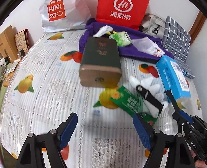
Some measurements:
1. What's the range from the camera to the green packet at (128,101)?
18.5 centimeters
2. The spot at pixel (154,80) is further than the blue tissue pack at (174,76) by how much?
5.2 centimeters
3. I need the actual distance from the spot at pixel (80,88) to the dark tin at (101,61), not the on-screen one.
7.9 centimeters
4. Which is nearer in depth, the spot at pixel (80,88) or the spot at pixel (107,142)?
the spot at pixel (107,142)
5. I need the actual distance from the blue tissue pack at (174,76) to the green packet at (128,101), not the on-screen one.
16.6 centimeters
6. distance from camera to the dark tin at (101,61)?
15.8 centimeters
